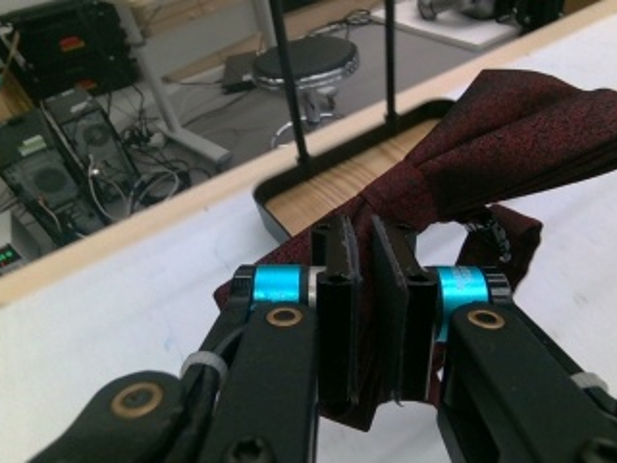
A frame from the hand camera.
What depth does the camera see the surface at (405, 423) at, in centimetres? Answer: 20 cm
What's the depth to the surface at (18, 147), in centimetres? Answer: 125 cm
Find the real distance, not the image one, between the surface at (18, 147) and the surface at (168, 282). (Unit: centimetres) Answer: 125 cm
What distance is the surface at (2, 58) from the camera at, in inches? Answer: 85 in
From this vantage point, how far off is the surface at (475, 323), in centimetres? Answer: 7 cm
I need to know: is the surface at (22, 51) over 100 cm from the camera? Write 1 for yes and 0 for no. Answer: 1
